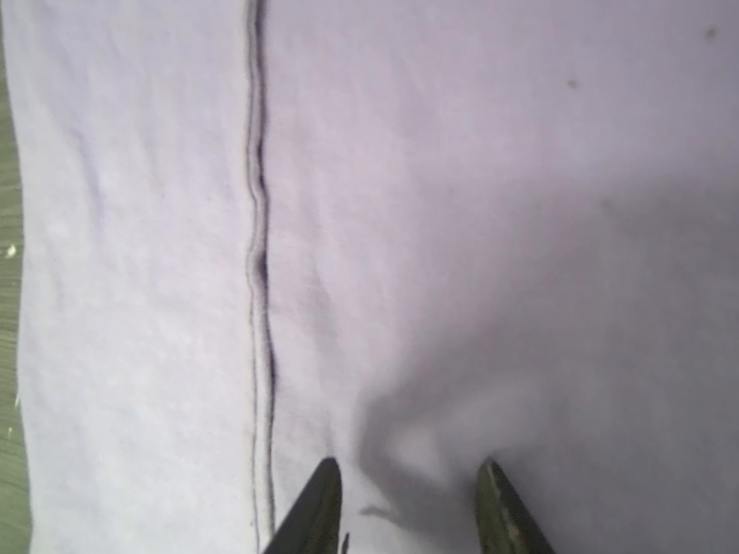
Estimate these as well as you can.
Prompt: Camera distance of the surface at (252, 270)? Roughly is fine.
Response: Along the camera's viewing axis, the surface at (252, 270) is 4 in out.

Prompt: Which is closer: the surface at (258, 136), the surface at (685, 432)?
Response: Looking at the surface at (258, 136) and the surface at (685, 432), what sits nearer the lens is the surface at (685, 432).

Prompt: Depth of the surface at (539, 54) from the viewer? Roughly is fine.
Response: The z-distance from the camera to the surface at (539, 54) is 3 in.

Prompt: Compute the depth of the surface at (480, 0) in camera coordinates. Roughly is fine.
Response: The picture puts the surface at (480, 0) at a depth of 3 in.

